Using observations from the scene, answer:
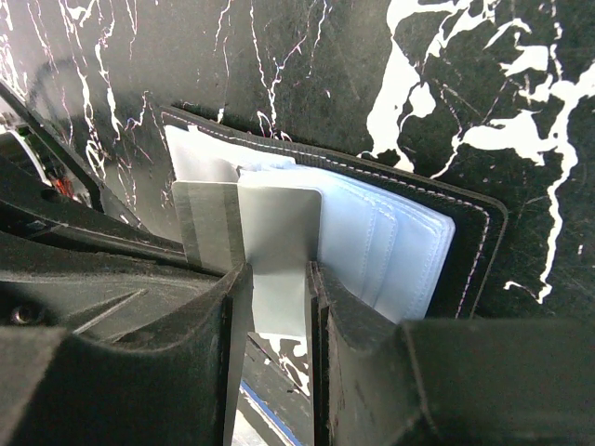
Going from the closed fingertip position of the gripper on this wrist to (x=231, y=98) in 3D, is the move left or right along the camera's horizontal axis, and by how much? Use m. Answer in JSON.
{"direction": "left", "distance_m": 0.019}

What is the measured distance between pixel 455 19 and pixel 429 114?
0.023m

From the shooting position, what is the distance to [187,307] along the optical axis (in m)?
0.093

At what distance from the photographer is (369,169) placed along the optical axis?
115 mm

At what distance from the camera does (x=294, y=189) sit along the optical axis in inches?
5.00

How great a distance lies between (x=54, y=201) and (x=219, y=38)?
9.2 cm

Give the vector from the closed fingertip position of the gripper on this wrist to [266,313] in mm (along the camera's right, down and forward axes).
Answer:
(-7, 24, 20)

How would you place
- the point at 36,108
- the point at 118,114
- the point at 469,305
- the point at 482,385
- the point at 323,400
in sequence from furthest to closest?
the point at 36,108 > the point at 118,114 > the point at 469,305 > the point at 323,400 > the point at 482,385

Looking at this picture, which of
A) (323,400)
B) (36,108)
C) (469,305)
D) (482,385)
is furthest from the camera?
(36,108)

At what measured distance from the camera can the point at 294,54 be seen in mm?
117

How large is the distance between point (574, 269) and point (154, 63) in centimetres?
18.1

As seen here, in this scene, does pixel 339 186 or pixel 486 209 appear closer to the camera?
pixel 486 209

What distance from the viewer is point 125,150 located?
235 mm

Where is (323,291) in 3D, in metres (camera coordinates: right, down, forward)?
(0.007, 0.019, 0.106)

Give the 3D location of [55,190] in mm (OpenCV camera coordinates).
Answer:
(-99, -15, 148)

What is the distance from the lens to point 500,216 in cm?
9.6

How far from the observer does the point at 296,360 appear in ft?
0.689

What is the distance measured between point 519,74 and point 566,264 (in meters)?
0.049

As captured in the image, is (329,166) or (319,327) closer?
(319,327)

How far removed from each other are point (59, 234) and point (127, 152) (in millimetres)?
110

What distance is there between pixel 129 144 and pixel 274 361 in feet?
0.539

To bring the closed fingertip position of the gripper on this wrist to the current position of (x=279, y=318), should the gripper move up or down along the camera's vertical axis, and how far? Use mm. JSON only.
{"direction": "down", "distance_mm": 26}

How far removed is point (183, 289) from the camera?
15.0 centimetres

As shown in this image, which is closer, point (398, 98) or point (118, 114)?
point (398, 98)

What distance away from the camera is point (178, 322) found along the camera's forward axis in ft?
0.268

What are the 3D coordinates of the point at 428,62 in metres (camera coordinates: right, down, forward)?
(0.033, -0.041, 0.092)

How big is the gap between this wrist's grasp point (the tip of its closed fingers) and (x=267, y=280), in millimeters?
10
